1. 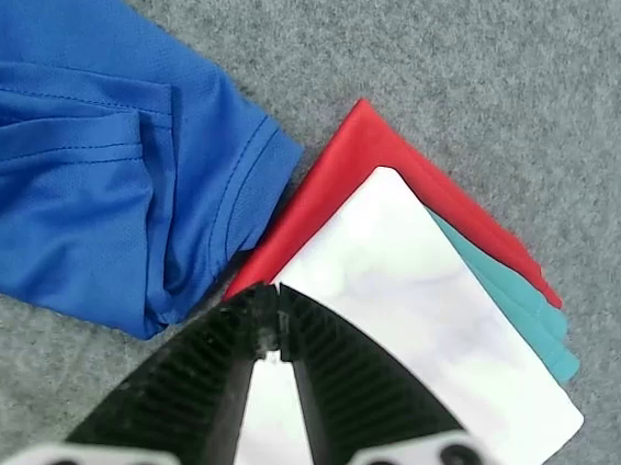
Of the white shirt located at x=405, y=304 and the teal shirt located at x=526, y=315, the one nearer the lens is the white shirt.
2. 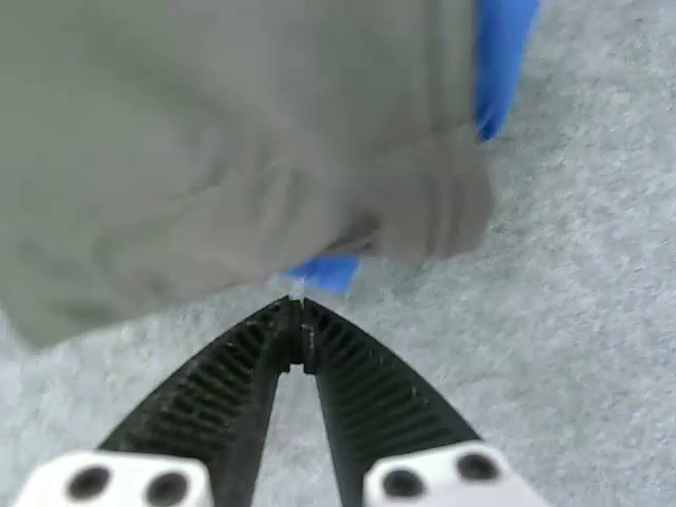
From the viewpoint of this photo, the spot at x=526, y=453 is 300 millimeters away.
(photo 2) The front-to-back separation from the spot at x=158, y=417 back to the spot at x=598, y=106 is 163 millimeters.
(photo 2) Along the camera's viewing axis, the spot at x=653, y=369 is 294 millimeters out.
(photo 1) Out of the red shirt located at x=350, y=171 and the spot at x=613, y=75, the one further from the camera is the spot at x=613, y=75.
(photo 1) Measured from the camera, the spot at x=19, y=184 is 205 millimeters away.
